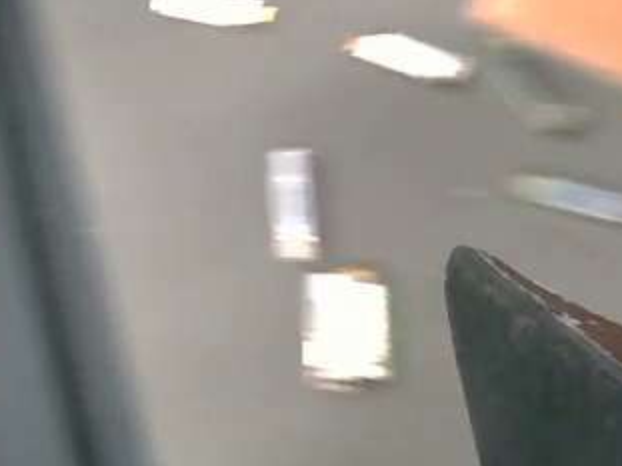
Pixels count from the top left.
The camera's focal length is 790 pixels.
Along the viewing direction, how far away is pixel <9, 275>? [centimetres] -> Pixel <9, 275> sits about 42.3 cm away.
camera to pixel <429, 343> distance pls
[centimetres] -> Roughly 39.1 cm.
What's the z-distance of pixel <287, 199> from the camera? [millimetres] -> Roughly 409 mm from the viewpoint.
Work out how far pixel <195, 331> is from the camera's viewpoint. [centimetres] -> Close to 40.7 cm.
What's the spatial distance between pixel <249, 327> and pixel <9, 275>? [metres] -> 0.138 m
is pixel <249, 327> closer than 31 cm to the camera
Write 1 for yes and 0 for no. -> 0
